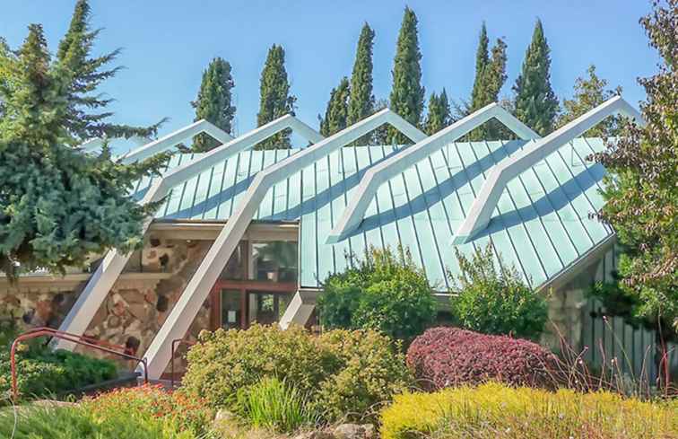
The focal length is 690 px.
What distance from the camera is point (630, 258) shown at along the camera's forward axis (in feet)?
38.1

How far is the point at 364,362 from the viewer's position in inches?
312

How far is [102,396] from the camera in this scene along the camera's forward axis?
6938 millimetres

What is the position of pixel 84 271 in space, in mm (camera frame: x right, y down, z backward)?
(-5629, 1152, -15297)

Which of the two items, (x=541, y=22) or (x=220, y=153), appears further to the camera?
(x=541, y=22)

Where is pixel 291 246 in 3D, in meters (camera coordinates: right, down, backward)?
(-1.02, 0.58, -14.93)

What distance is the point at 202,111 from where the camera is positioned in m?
32.9

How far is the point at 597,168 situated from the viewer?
15109 mm

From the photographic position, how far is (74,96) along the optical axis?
11039 mm

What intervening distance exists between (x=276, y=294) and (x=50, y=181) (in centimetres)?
620

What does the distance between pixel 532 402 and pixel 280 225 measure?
31.4 ft

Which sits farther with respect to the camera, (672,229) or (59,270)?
(59,270)

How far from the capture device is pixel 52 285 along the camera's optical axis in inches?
585

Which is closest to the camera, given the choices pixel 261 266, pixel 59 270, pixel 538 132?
pixel 59 270

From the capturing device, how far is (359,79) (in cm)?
3044

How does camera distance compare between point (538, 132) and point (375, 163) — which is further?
point (538, 132)

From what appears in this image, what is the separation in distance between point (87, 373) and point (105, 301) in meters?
6.19

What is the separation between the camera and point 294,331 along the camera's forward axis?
329 inches

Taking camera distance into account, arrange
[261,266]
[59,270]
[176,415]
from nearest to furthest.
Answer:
1. [176,415]
2. [59,270]
3. [261,266]

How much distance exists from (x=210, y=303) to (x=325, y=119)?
17343 millimetres

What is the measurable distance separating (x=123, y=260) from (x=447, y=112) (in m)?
18.9

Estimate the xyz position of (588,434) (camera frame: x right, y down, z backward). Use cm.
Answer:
(172, 149, -477)

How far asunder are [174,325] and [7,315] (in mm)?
4139
